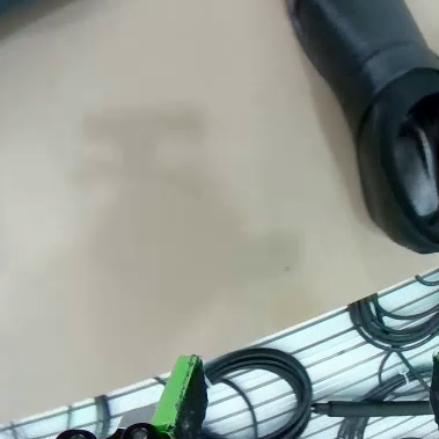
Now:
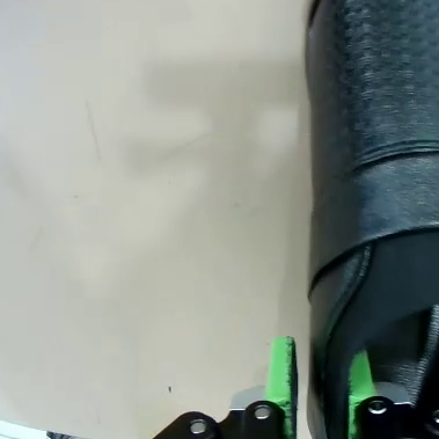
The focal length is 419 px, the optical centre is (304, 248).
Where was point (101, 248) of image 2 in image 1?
[218, 189]
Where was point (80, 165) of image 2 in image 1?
[188, 143]
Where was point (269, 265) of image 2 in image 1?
[320, 158]
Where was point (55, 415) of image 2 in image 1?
[212, 337]
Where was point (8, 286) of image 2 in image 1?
[156, 248]
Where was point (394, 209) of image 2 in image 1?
[381, 77]
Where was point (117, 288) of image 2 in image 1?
[236, 211]
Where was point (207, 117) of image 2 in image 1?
[256, 87]
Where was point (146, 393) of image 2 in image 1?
[274, 280]
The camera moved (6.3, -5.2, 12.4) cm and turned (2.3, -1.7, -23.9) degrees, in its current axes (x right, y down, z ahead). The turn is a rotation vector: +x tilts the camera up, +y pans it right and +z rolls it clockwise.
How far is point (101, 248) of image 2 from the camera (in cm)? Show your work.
In image 1: (218, 189)
Lens distortion: too large to triangulate
Depth ≈ 18.4 cm
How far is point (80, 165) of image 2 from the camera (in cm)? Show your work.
In image 1: (188, 143)
Lens distortion: too large to triangulate
Depth ≈ 17.0 cm
